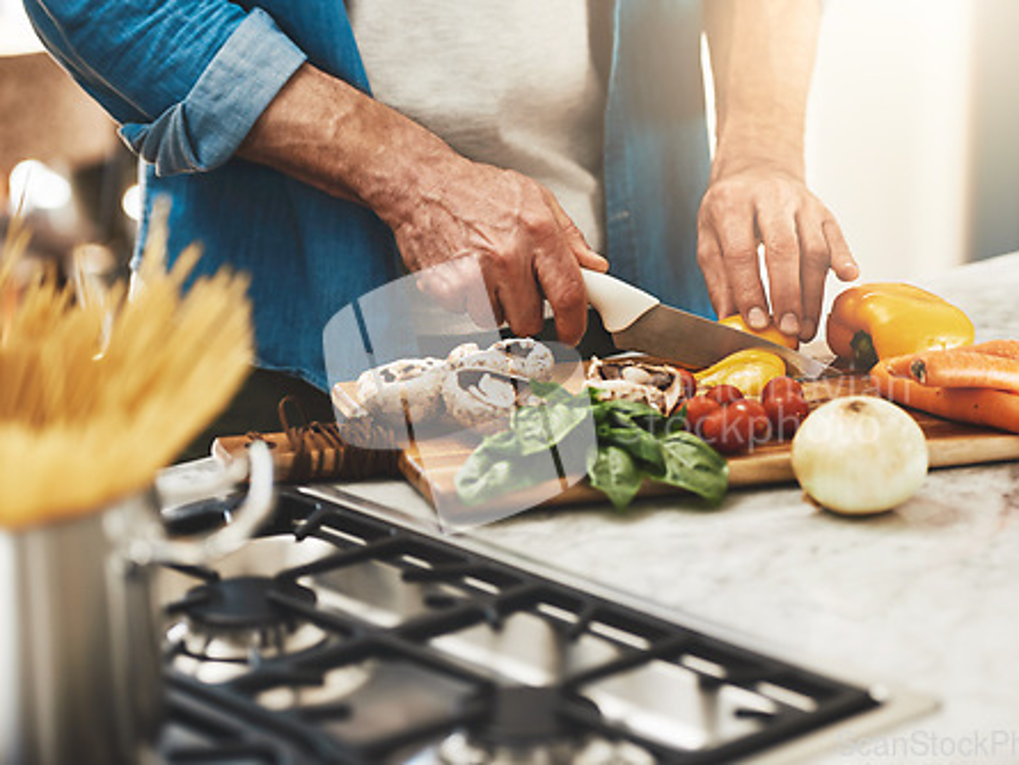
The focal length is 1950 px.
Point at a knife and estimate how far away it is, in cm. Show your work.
Location: (676, 328)
Edge pixels: (589, 301), (820, 374)
Apparent size = √((820 − 589)² + (374 − 301)²) = 242 px
Actual size ≈ 17.1 cm
Distance = focal length × actual size / apparent size = 1950 × 17.1 / 242 = 137.8 cm
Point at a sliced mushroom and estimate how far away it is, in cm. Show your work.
Location: (484, 395)
Edge pixels: (443, 395), (534, 397)
Apparent size = √((534 − 443)² + (397 − 395)²) = 91 px
Actual size ≈ 5.8 cm
Distance = focal length × actual size / apparent size = 1950 × 5.8 / 91 = 124.3 cm
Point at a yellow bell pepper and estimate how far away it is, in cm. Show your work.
Location: (894, 324)
Edge pixels: (827, 326), (969, 321)
Apparent size = √((969 − 827)² + (326 − 321)²) = 142 px
Actual size ≈ 10.5 cm
Distance = focal length × actual size / apparent size = 1950 × 10.5 / 142 = 144.2 cm
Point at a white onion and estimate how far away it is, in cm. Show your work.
Location: (859, 456)
Edge pixels: (791, 452), (928, 461)
Apparent size = √((928 − 791)² + (461 − 452)²) = 137 px
Actual size ≈ 8.0 cm
Distance = focal length × actual size / apparent size = 1950 × 8.0 / 137 = 113.9 cm
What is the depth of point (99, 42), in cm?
137.5
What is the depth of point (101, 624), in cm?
82.0
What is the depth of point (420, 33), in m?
1.547
